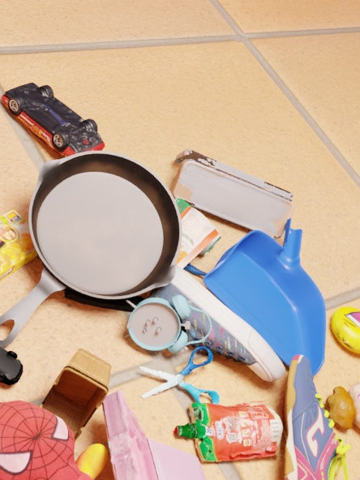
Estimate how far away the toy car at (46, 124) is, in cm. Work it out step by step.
Opposite edges: (14, 87), (93, 150)
True span parallel to the image plane ≈ 16.9 cm
Span in the image = √((93 − 14)² + (150 − 87)²) = 101 px
Focal length ≈ 740 px
Depth = focal length × true span ÷ span in the image = 740 × 16.9 ÷ 101 = 123.8 cm
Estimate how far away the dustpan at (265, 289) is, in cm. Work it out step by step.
Opposite edges: (219, 259), (323, 362)
True span parallel to the image plane ≈ 23.6 cm
Span in the image = √((323 − 219)² + (362 − 259)²) = 146 px
Depth = focal length × true span ÷ span in the image = 740 × 23.6 ÷ 146 = 119.6 cm
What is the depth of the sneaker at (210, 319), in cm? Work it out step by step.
Opposite edges: (167, 284), (274, 381)
True span parallel to the image plane ≈ 21.5 cm
Span in the image = √((274 − 167)² + (381 − 284)²) = 144 px
Depth = focal length × true span ÷ span in the image = 740 × 21.5 ÷ 144 = 110.5 cm
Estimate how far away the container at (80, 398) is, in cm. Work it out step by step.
Opposite edges: (100, 358), (59, 417)
True span parallel to the image plane ≈ 9.0 cm
Span in the image = √((100 − 59)² + (417 − 358)²) = 72 px
Depth = focal length × true span ÷ span in the image = 740 × 9.0 ÷ 72 = 92.5 cm
